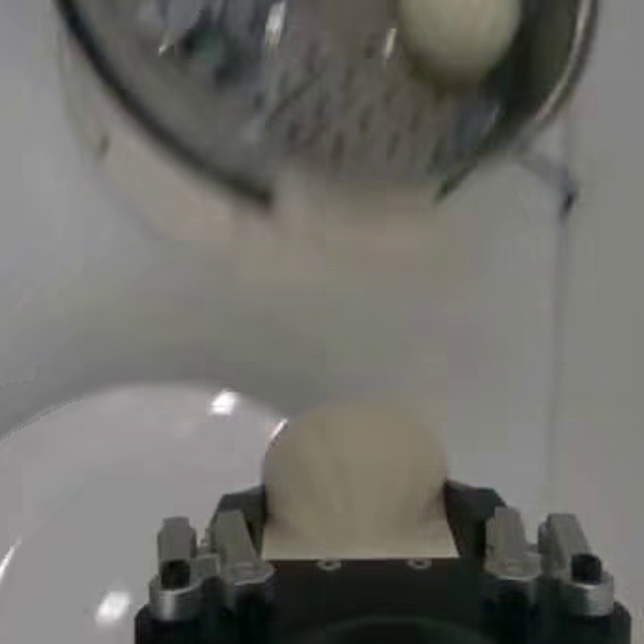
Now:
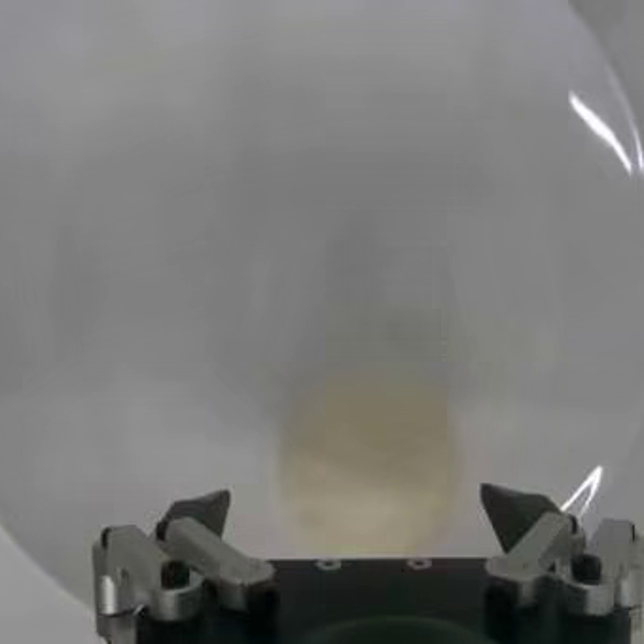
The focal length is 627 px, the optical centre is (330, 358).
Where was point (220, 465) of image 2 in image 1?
out of view
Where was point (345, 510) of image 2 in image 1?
out of view
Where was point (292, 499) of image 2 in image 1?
out of view
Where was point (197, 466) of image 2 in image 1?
out of view
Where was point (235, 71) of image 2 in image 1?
[114, 479]
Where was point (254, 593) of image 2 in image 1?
on the gripper
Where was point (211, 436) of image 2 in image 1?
out of view
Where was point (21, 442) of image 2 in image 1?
out of view
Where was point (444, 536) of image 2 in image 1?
out of view
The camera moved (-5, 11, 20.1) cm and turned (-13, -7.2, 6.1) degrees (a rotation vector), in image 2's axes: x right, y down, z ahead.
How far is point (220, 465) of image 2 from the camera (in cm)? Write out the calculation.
Same point in image 1: out of view, so can't triangulate
Depth ~ 26.4 cm
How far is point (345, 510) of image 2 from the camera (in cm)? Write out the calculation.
Same point in image 1: out of view, so can't triangulate
Depth ~ 28.1 cm
